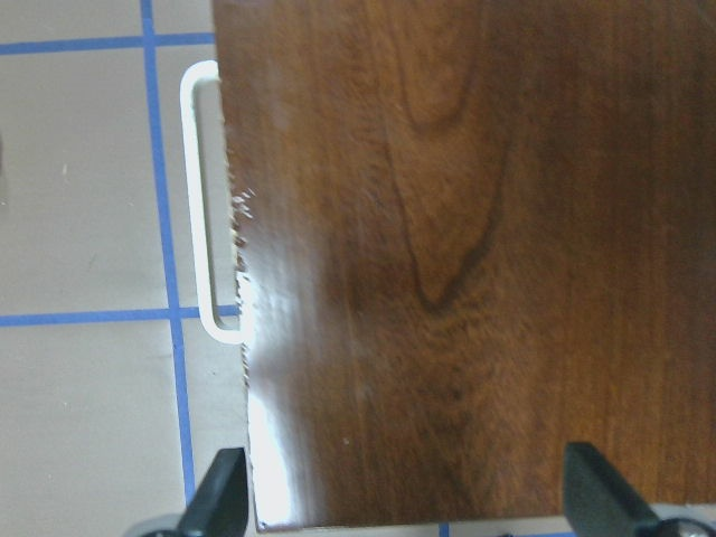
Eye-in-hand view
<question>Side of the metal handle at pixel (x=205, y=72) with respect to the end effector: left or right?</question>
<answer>Left for the metal handle at pixel (x=205, y=72).</answer>
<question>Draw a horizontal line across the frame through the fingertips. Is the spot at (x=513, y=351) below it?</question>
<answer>No.</answer>
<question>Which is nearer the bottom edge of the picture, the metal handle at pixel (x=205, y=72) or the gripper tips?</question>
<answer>The gripper tips are nearer the bottom of the picture than the metal handle at pixel (x=205, y=72).</answer>
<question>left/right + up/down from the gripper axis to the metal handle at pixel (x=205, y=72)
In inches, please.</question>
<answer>The alignment correction needed for the metal handle at pixel (x=205, y=72) in the end effector's frame is 4.1 inches to the left and 6.1 inches up.</answer>
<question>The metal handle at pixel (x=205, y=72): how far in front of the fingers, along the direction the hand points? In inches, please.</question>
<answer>The metal handle at pixel (x=205, y=72) is 6.3 inches ahead.</answer>
